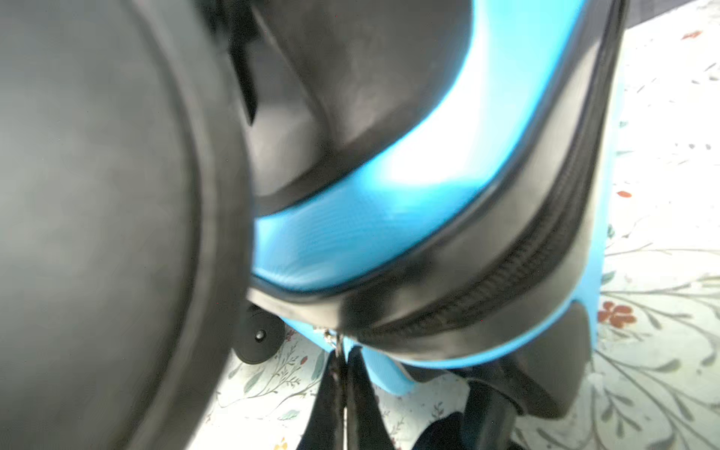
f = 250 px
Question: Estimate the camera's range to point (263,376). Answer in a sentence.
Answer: The distance from the camera to point (263,376) is 27.6 cm.

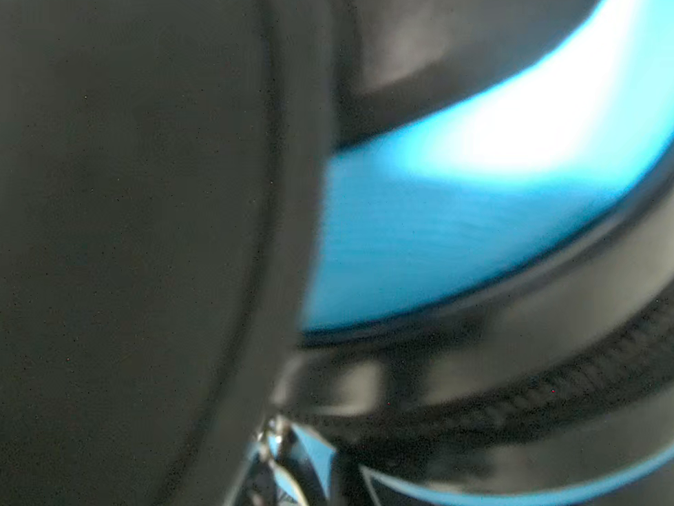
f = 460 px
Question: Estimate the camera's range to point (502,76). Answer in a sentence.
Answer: The distance from the camera to point (502,76) is 5.5 cm.

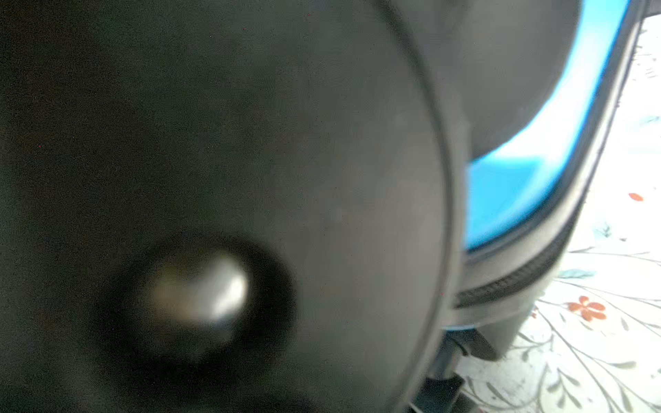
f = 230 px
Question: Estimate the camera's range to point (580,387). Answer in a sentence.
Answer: The distance from the camera to point (580,387) is 12.5 cm.

